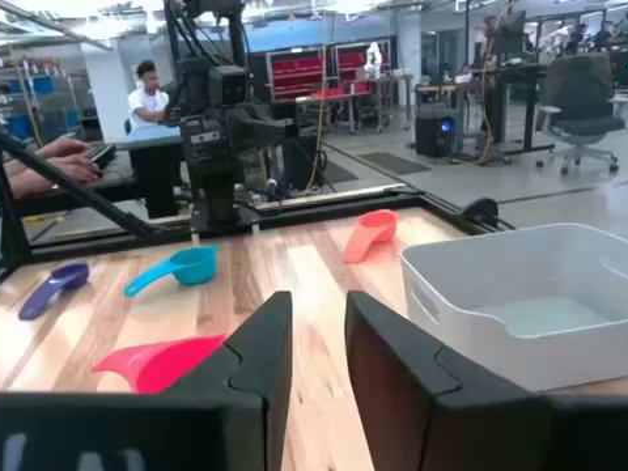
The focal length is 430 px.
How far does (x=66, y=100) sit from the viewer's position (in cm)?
396.5

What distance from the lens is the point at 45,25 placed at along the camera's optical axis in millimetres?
3749

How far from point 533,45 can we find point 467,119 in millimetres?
899

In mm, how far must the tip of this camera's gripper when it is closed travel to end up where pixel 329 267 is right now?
486

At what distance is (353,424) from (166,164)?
876 mm

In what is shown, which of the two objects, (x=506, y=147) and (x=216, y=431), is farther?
(x=506, y=147)

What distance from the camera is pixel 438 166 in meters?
4.546

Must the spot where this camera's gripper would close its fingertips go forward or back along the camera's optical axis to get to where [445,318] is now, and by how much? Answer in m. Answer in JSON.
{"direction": "forward", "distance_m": 0.221}

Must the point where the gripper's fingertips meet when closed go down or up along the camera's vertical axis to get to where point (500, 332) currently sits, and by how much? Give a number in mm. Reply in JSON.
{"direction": "down", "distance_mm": 48}

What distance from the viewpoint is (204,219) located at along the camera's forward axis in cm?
76.3

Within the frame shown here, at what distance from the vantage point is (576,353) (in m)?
0.322

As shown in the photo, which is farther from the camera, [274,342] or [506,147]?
[506,147]

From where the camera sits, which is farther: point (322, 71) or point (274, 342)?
point (322, 71)

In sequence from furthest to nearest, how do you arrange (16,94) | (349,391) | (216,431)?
(16,94) → (349,391) → (216,431)

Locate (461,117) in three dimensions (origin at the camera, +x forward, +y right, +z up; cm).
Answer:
(469.1, 156.8, 127.2)

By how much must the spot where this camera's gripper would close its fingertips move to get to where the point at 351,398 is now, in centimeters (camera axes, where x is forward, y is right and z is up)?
(23.8, 2.9, -11.4)

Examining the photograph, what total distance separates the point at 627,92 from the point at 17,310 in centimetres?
573.5

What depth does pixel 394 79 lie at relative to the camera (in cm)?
479.9

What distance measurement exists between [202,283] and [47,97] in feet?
14.373

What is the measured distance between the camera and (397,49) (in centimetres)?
474.6

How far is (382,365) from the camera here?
81 mm

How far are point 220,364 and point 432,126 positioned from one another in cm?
496.5

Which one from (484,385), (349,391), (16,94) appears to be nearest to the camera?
(484,385)

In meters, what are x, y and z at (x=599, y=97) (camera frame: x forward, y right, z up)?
(3.810, 2.428, 1.178)

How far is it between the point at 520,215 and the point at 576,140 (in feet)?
4.281

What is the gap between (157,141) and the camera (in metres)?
1.015

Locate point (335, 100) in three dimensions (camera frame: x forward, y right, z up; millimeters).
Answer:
(4838, 234, 1532)
